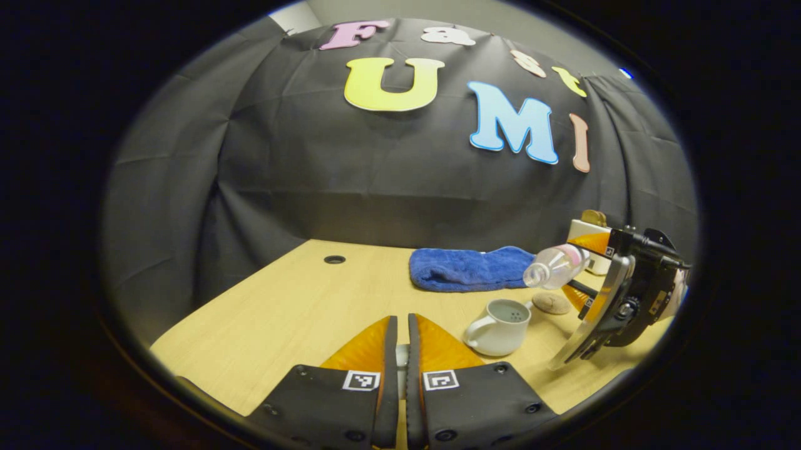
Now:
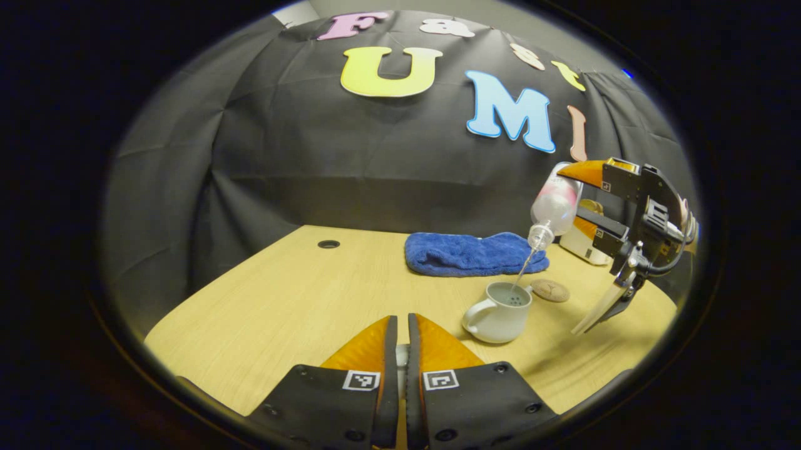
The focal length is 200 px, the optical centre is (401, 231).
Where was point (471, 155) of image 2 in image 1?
[474, 169]
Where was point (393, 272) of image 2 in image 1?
[398, 287]
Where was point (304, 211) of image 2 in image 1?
[310, 226]
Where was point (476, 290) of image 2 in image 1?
[478, 306]
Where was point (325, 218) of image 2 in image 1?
[331, 233]
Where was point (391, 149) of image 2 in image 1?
[395, 164]
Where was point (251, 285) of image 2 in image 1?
[259, 299]
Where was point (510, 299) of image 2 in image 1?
[510, 315]
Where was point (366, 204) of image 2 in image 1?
[371, 219]
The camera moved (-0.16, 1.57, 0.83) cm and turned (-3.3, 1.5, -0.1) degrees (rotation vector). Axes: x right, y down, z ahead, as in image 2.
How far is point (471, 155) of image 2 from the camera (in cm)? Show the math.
Match in image 1: (474, 169)
Lens distortion: too large to triangulate
Depth ≈ 56.5 cm
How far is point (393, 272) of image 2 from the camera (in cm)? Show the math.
Match in image 1: (398, 287)
Lens distortion: too large to triangulate
Depth ≈ 39.7 cm
